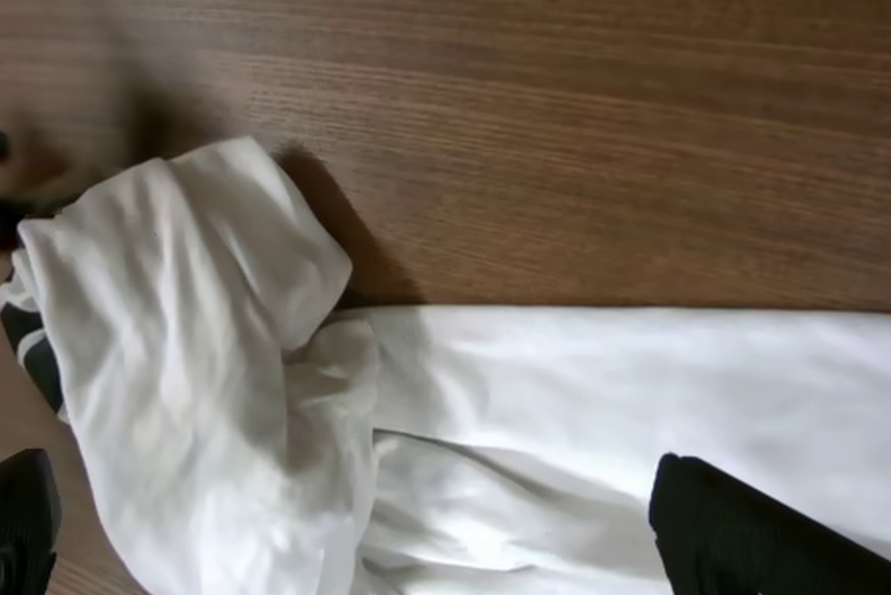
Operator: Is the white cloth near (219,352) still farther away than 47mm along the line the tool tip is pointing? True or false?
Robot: true
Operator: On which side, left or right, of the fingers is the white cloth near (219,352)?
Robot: left
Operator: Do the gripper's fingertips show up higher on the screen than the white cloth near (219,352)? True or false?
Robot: false
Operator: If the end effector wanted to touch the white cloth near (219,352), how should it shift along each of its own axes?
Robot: 53mm left, 53mm down, 114mm forward
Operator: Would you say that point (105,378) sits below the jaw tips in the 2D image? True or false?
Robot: false
